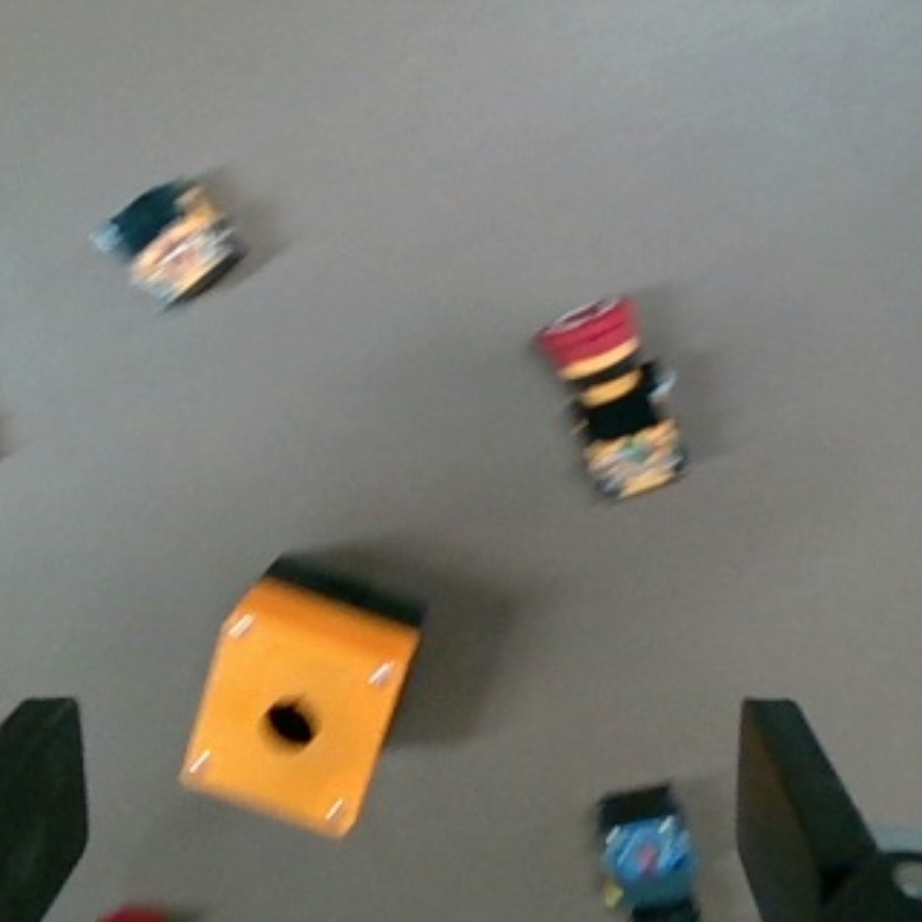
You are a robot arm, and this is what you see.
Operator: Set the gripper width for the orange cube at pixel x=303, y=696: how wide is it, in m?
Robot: 0.074 m
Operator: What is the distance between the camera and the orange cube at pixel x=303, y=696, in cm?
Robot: 43.4 cm
